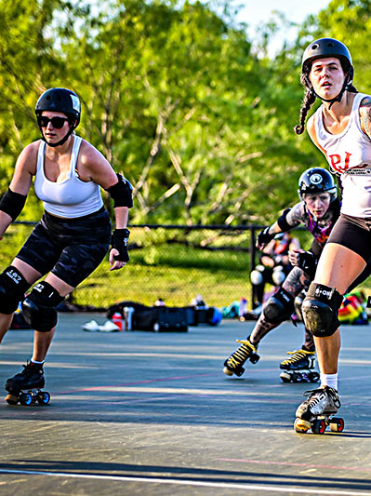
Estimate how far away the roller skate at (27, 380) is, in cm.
1057.8
